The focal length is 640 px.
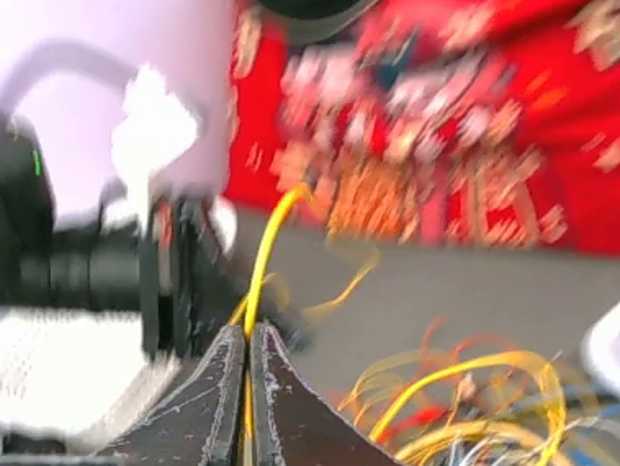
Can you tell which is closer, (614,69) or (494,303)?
(614,69)

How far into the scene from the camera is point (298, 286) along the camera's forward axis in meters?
0.81

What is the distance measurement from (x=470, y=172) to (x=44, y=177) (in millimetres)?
496

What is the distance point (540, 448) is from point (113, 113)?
0.67 meters

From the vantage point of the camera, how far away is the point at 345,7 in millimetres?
787

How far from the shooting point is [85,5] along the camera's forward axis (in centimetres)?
79.7

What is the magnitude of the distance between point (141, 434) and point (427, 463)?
21.98 inches

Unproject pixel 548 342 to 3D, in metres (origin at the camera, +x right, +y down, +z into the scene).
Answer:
(0.237, 0.110, 0.652)

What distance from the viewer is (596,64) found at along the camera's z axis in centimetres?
62.0

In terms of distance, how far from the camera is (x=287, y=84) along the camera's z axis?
838 mm

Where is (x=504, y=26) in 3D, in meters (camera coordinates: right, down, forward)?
(0.184, -0.196, 0.626)

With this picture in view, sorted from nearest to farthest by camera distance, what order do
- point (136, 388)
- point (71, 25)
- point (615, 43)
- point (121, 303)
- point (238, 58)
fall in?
point (121, 303)
point (615, 43)
point (136, 388)
point (71, 25)
point (238, 58)

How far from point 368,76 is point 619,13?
264 millimetres

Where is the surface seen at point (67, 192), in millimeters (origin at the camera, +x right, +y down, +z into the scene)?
(-334, -57, 863)

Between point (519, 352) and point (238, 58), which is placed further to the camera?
point (238, 58)

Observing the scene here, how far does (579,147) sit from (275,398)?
620 millimetres

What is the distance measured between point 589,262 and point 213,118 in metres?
0.57

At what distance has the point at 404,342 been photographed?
2.300ft

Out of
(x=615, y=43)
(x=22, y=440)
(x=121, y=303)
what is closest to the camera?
(x=121, y=303)

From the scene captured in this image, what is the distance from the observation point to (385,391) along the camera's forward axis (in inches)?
26.19

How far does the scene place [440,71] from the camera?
70.4cm

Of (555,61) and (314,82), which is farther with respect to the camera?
(314,82)

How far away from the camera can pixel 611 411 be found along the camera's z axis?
58.3 cm
